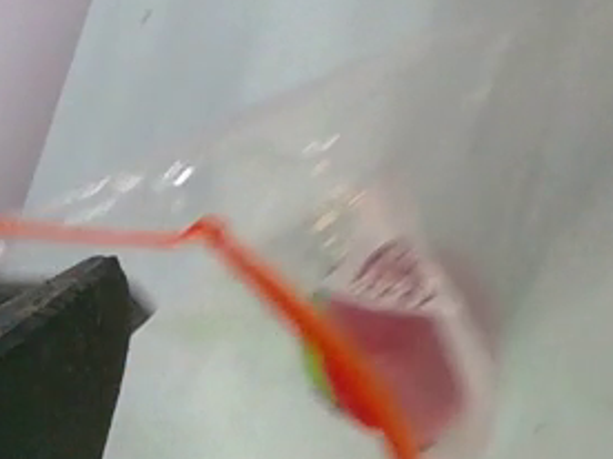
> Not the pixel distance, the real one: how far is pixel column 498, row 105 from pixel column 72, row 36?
19.3 inches.
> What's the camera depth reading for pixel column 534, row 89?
18.7 inches.
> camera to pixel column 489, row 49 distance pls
19.7 inches.
